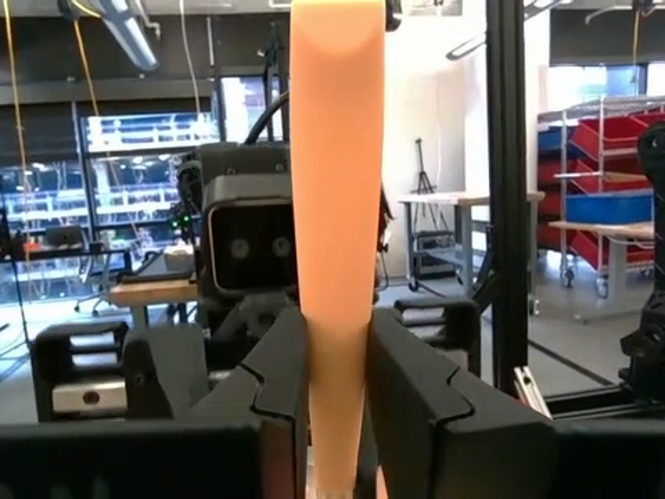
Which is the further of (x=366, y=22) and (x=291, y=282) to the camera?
(x=291, y=282)

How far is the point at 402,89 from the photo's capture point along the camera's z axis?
441.0 cm

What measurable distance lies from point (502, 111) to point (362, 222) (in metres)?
0.538

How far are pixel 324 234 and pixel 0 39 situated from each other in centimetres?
509.1

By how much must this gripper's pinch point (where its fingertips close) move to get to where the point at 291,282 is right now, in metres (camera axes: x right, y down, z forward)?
(-0.019, -0.006, 0.086)

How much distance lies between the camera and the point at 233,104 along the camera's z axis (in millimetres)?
4255

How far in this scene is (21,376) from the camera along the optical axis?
2866 millimetres

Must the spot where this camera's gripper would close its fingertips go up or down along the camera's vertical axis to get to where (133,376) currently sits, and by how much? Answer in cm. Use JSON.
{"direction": "down", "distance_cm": 2.5}

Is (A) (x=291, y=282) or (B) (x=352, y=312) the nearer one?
(B) (x=352, y=312)

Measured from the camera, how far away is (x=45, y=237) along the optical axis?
3.561 metres

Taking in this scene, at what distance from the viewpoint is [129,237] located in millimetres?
4021

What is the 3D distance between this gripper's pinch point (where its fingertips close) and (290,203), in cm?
9.0

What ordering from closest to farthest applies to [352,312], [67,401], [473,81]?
1. [352,312]
2. [67,401]
3. [473,81]

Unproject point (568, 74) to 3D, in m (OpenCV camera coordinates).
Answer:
(2.416, -1.802, 4.812)

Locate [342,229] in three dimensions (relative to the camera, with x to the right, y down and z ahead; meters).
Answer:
(0.002, -0.004, 0.086)

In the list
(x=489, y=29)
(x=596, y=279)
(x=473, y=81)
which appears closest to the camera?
(x=489, y=29)

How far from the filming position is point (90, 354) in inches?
6.68

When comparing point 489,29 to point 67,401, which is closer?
point 67,401

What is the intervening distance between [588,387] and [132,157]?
13.056 ft

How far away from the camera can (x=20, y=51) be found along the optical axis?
3.809 meters

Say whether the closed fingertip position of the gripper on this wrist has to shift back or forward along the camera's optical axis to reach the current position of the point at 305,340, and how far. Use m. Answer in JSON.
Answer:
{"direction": "back", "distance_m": 0.020}

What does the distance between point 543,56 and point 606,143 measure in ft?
4.549

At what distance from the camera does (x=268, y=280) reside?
0.192 m

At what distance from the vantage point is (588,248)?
384.7 cm

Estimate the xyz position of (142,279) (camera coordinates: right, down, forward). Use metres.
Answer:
(-0.821, 0.128, 1.868)

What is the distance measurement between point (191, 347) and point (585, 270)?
177.72 inches

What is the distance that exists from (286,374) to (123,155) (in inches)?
179.82
